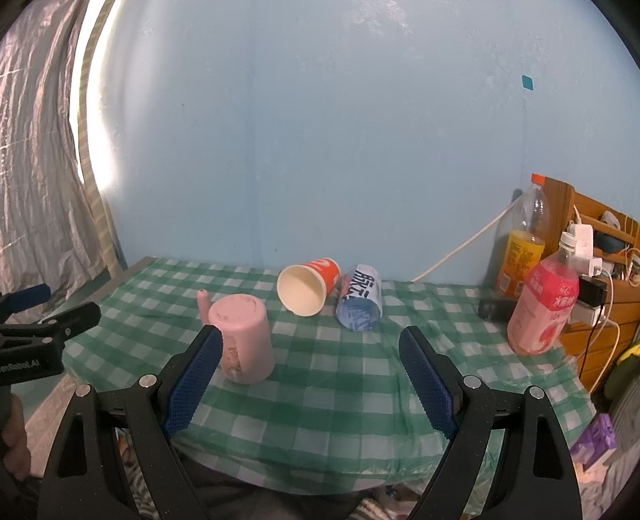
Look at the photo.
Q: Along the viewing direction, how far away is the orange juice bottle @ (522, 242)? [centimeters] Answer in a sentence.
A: From the lens, the orange juice bottle @ (522, 242) is about 36 cm away.
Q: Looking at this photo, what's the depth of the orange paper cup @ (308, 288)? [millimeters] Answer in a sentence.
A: Measured from the camera, the orange paper cup @ (308, 288) is 430 mm away.
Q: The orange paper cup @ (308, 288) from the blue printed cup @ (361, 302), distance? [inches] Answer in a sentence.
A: The vector from the orange paper cup @ (308, 288) to the blue printed cup @ (361, 302) has a length of 4 in.
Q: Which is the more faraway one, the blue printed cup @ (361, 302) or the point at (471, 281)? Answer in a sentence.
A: Out of the blue printed cup @ (361, 302) and the point at (471, 281), the one further from the camera is the point at (471, 281).
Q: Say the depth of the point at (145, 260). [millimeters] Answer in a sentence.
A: The distance from the camera to the point at (145, 260) is 591 mm.
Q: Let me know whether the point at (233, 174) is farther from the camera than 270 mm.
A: yes
